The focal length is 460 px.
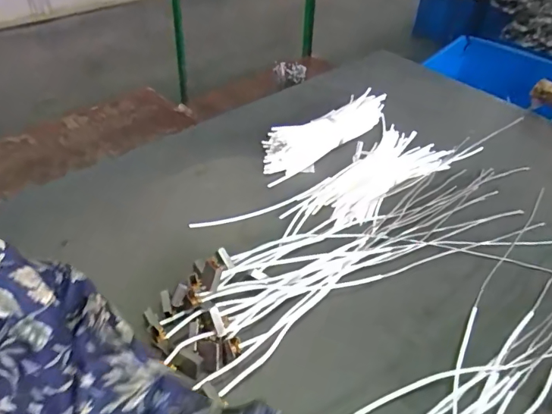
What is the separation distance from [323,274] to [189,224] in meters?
0.225

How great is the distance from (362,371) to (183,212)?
36.0 centimetres

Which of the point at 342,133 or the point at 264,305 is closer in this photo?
the point at 264,305

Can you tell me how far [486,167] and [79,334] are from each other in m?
0.739

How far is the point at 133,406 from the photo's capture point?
29.0 cm

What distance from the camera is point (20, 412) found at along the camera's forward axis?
28.3cm

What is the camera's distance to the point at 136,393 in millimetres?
293

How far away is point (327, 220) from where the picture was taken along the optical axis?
706 mm

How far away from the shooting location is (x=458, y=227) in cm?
69.5

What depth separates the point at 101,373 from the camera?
29.1 cm

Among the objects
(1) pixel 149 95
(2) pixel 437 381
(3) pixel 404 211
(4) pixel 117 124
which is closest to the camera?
(2) pixel 437 381

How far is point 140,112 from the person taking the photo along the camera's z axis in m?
2.095

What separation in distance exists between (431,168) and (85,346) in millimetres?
689

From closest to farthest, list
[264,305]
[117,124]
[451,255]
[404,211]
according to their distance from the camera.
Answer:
[264,305] → [451,255] → [404,211] → [117,124]

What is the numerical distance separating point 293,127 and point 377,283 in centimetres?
35.6

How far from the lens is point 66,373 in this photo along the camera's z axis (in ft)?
0.886

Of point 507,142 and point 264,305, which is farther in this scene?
point 507,142

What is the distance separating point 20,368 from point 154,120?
187.6cm

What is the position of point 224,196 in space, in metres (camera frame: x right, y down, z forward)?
(-0.083, -0.017, 0.751)

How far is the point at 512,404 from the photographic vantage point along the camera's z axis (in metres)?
0.484

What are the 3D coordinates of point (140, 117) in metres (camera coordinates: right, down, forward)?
(-0.605, -0.402, 2.062)

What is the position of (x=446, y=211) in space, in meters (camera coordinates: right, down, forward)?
(0.274, 0.007, 0.739)

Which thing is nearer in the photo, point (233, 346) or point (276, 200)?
point (233, 346)
